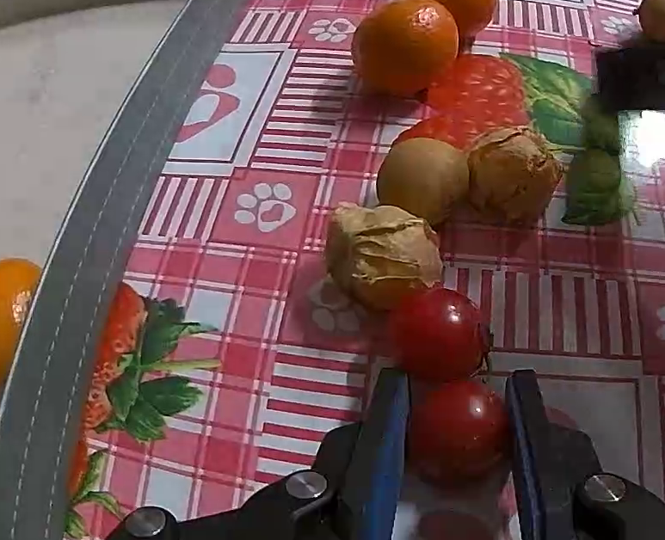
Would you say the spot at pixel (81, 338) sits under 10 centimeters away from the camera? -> No.
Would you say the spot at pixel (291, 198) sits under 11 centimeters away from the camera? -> No.
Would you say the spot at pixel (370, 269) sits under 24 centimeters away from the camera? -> Yes.
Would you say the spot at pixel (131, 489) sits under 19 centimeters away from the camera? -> Yes.
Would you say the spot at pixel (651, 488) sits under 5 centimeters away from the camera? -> No.
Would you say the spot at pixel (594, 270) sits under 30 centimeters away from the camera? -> Yes.
